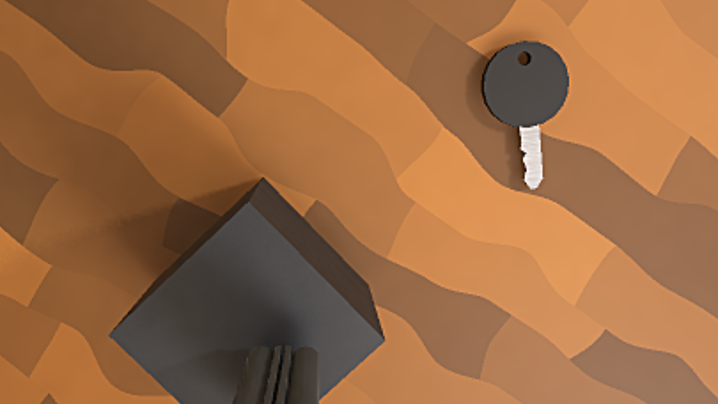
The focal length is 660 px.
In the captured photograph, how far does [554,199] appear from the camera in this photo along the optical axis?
208 millimetres

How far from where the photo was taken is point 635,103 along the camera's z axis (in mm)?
205

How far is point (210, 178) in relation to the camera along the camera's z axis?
199 mm

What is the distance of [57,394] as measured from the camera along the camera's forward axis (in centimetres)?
20.7

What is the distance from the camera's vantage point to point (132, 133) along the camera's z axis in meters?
0.196

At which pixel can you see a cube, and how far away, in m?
[249,307], 0.158 m

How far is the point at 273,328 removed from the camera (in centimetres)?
15.9

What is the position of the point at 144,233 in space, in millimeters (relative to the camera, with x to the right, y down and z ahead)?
(-67, 10, 201)

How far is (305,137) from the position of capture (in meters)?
0.200

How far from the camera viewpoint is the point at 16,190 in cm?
19.6

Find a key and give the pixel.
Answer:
(525,96)

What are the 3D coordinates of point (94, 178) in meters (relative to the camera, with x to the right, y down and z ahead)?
(-0.081, -0.007, 0.197)
